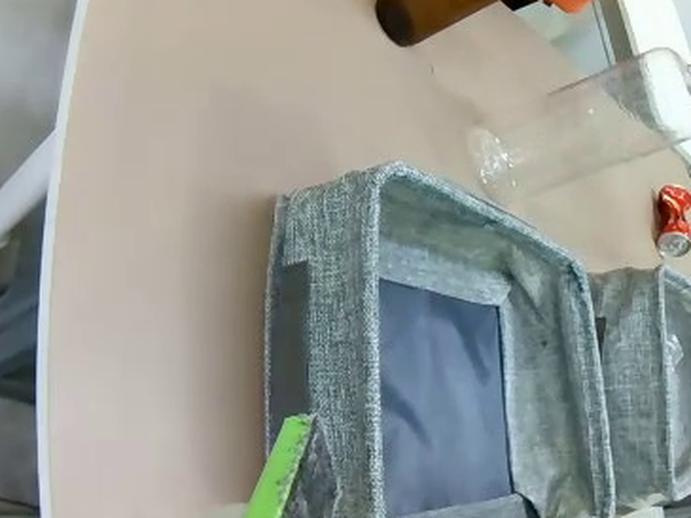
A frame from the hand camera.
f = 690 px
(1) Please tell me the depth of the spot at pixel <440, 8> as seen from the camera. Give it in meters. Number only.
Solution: 0.518
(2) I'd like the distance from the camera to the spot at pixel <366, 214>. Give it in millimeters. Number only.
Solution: 332
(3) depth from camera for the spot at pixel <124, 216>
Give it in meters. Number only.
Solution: 0.336
